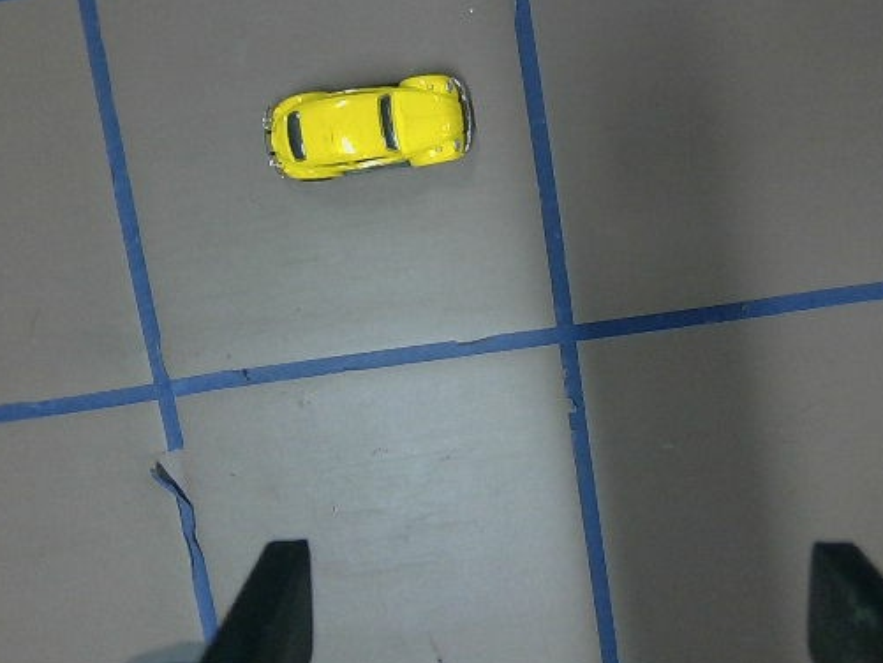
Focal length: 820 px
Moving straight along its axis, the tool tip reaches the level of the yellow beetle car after 28 centimeters.
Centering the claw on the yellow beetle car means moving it 5 centimeters to the left and 10 centimeters up.
